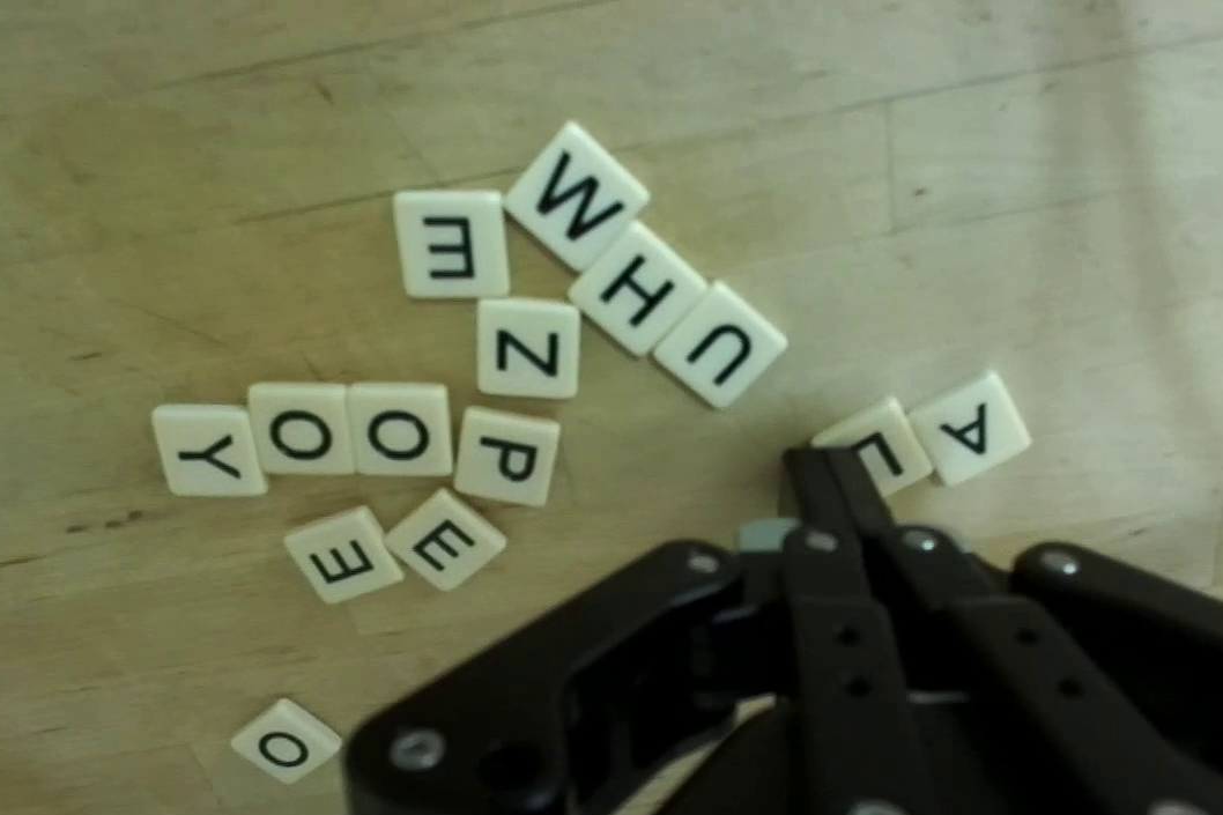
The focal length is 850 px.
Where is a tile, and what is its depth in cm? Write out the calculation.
Position in the image: (577, 198)
Endpoints: (534, 160), (617, 235)
Span in the image = √((617 − 534)² + (235 − 160)²) = 112 px
Physical span ≈ 1.9 cm
Distance from the camera = focal length × physical span / span in the image = 850 × 1.9 / 112 = 14.4 cm
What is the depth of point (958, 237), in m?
0.15
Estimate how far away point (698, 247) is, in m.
0.15
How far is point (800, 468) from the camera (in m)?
0.16
